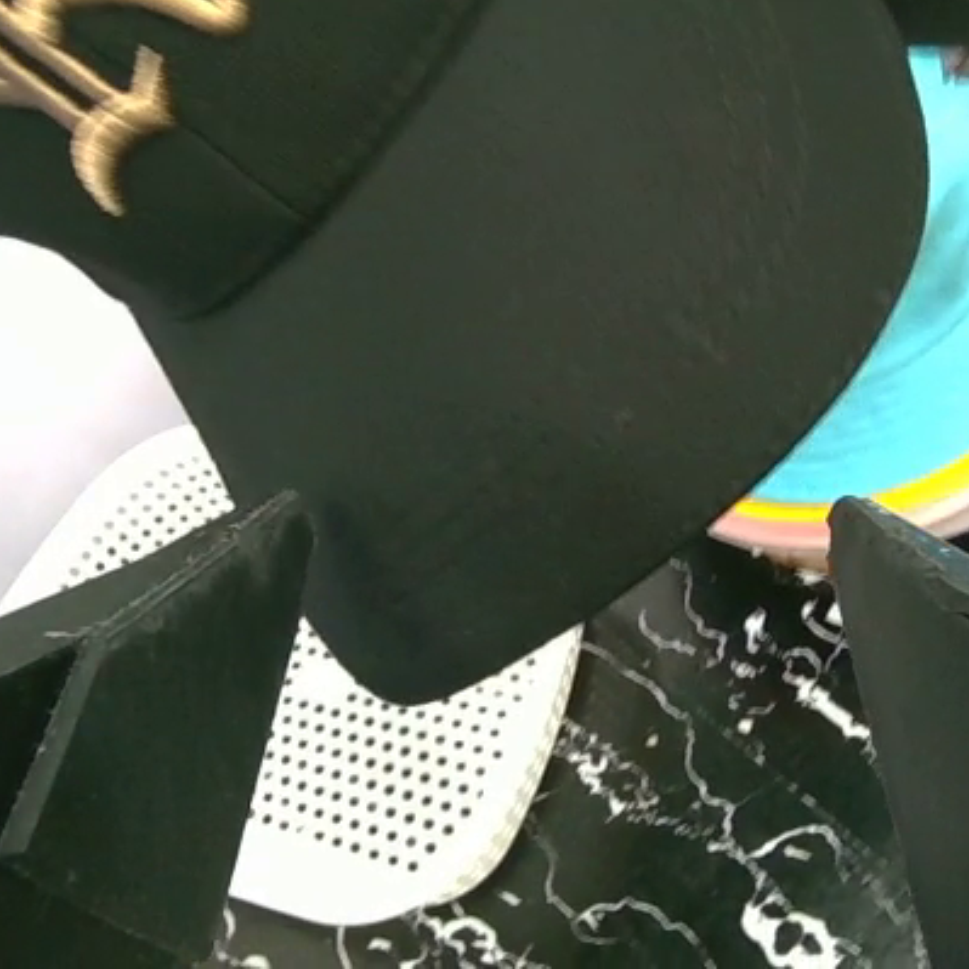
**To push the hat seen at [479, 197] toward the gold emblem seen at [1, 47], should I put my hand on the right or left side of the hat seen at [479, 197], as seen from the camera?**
Right

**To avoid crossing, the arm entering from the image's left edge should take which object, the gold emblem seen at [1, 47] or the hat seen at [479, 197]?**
The gold emblem

